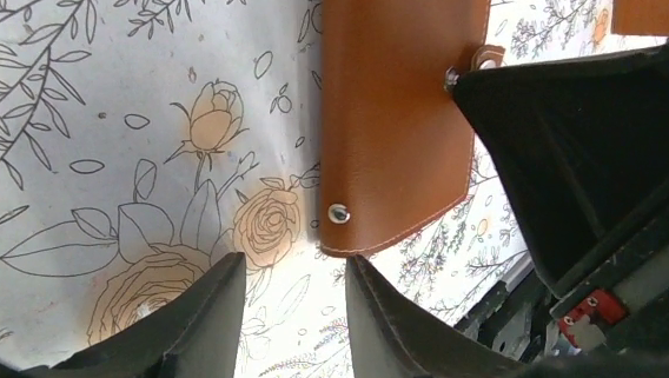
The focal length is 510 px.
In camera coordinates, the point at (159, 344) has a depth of 7.9 cm.
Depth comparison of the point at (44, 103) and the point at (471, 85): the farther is the point at (471, 85).
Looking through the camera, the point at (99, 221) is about 11.7 cm away.
